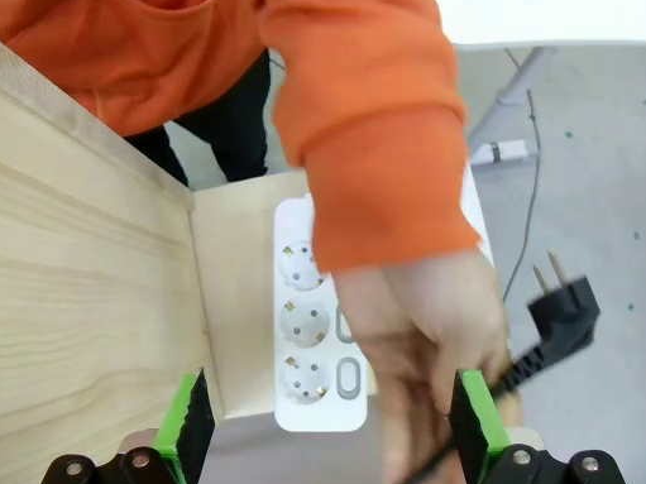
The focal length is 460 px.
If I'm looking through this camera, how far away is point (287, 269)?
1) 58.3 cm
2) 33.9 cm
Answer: 2
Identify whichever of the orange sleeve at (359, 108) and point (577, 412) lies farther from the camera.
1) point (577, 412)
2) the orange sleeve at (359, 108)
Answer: 1
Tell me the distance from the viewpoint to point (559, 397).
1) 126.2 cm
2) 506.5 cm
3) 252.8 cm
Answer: 1
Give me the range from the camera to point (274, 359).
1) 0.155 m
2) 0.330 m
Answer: 2
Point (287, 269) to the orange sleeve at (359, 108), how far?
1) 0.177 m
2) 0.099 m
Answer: 1
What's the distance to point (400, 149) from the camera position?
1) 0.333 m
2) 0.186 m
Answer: 2
